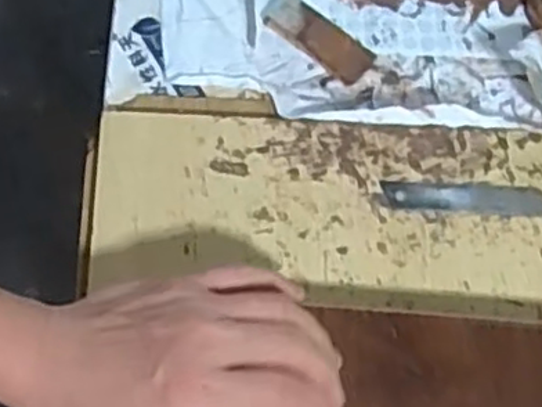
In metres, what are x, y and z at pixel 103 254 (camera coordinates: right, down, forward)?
(-0.094, 0.028, 0.469)

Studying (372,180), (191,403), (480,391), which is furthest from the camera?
(372,180)

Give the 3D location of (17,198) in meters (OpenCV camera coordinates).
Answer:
(-0.408, -0.007, 1.328)

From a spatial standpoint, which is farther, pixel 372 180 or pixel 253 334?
pixel 372 180

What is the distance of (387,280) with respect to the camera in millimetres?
488

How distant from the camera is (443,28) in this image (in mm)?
544

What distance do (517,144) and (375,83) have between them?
0.09 m

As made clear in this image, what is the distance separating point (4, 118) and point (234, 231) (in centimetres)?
99.0

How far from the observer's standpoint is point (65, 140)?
4.442 feet

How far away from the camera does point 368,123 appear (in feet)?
1.65

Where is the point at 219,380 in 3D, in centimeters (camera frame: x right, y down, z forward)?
(-2.3, 7.7, 37.9)

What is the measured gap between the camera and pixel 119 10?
52.4 centimetres

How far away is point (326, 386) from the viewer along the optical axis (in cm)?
40.8

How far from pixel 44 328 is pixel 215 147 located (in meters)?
0.15

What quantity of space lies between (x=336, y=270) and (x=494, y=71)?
17.1cm

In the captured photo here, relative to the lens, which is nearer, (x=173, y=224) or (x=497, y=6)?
(x=173, y=224)

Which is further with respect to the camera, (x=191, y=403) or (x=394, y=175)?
(x=394, y=175)

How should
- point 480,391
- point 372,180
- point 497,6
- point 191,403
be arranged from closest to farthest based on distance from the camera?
1. point 191,403
2. point 480,391
3. point 372,180
4. point 497,6

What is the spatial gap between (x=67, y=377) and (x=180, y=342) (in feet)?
0.17

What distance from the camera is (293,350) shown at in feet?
1.30

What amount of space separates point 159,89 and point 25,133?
2.976ft

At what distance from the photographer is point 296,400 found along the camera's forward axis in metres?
0.39

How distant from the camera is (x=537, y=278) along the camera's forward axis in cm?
50.0
